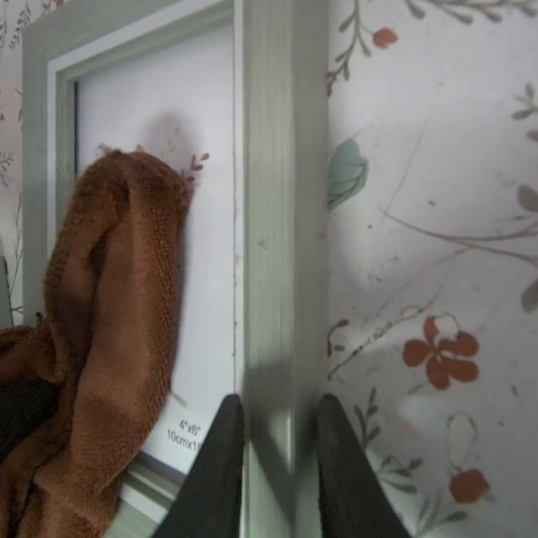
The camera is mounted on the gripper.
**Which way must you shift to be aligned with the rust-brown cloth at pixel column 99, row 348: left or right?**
left

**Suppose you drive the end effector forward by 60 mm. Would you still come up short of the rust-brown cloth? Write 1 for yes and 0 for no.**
0

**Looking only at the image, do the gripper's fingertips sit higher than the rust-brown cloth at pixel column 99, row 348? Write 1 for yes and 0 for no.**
0

